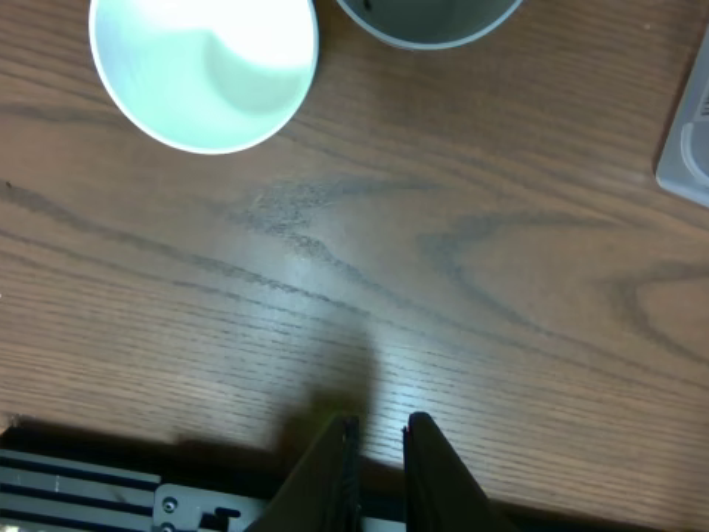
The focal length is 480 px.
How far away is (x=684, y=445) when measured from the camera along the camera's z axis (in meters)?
0.306

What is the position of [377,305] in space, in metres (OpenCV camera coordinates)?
(0.014, 0.023, 0.283)

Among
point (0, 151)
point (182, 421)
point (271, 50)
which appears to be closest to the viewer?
point (271, 50)

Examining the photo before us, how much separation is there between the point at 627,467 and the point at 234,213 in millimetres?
302

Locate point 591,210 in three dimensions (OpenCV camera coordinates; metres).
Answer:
(0.132, -0.031, 0.263)

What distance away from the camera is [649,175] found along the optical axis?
0.839 feet

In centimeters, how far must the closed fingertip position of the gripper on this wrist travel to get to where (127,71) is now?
15.6

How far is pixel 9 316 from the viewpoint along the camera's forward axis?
0.957ft

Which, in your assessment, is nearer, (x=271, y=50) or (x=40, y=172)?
(x=271, y=50)

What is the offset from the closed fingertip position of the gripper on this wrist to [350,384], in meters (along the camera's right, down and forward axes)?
(-0.004, 0.040, 0.204)

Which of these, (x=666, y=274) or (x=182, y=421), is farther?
(x=182, y=421)

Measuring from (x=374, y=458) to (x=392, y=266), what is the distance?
0.133 meters

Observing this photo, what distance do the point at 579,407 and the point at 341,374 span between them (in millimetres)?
153

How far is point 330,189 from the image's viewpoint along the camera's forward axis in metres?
0.264

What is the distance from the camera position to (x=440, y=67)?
24.3cm

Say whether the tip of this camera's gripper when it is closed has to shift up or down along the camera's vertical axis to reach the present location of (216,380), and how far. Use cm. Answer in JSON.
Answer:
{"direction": "down", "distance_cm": 3.7}

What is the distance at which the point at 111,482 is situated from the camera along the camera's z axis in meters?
0.293

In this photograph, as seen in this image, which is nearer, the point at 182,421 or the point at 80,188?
the point at 80,188

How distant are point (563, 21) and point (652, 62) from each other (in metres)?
0.052

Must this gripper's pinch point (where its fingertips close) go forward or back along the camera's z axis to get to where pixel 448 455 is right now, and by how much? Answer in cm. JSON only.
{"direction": "back", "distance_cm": 2.2}

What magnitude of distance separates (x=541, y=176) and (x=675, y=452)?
0.211 m

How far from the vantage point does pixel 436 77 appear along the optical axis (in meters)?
0.245

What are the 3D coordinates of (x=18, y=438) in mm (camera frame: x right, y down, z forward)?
(-215, 110, 311)

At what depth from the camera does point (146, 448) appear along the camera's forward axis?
0.317m

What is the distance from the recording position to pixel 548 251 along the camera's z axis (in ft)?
0.887

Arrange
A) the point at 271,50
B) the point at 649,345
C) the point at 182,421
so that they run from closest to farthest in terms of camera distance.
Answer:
the point at 271,50, the point at 649,345, the point at 182,421

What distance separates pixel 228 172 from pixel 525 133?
6.31 inches
